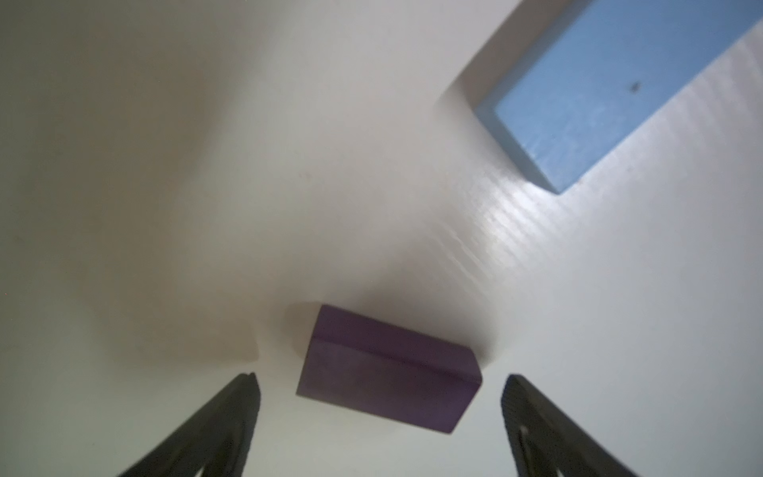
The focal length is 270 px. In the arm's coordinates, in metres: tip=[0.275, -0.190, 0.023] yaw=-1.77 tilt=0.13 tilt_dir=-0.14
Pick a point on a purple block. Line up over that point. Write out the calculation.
Purple block: pixel (377, 368)
Where the gripper would land: (381, 388)
Error right in the picture ≈ -0.001 m
Error up in the picture ≈ 0.011 m
Picture right, in the arm's axes = (cos(yaw), sin(yaw)) = (cos(-1.77), sin(-1.77)) = (-0.198, -0.980)
Picture up, in the arm's axes = (-sin(yaw), cos(yaw)) = (0.980, -0.198)
Move = error right × picture right + error up × picture up = -0.001 × (-0.198, -0.980) + 0.011 × (0.980, -0.198) = (0.011, -0.001) m
New position = tip + move = (0.275, -0.190) + (0.011, -0.001) = (0.286, -0.191) m
Distance to move = √(0.011² + (-0.001)²) = 0.011 m
Lined up already (within 0.02 m)? 0.011 < 0.02, so yes
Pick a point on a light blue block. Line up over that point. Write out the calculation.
Light blue block: pixel (616, 57)
Where the gripper would land: (381, 388)
Error right in the picture ≈ 0.049 m
Error up in the picture ≈ 0.095 m
Picture right, in the arm's axes = (cos(yaw), sin(yaw)) = (cos(-1.77), sin(-1.77)) = (-0.198, -0.980)
Picture up, in the arm's axes = (-sin(yaw), cos(yaw)) = (0.980, -0.198)
Move = error right × picture right + error up × picture up = 0.049 × (-0.198, -0.980) + 0.095 × (0.980, -0.198) = (0.083, -0.067) m
New position = tip + move = (0.275, -0.190) + (0.083, -0.067) = (0.358, -0.257) m
Distance to move = √(0.083² + (-0.067)²) = 0.107 m
Lined up already (within 0.02 m)? 0.107 ≥ 0.02, so no
